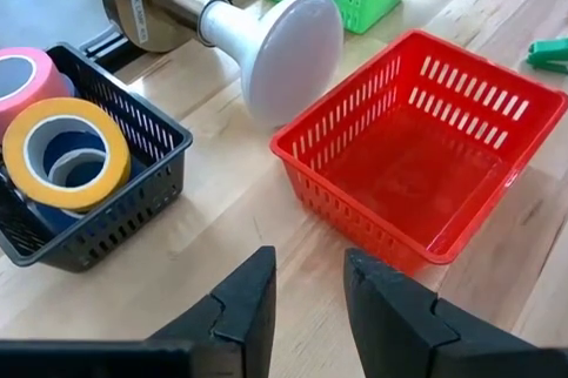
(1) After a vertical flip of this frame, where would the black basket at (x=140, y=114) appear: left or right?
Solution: left
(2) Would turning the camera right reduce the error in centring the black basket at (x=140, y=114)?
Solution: no
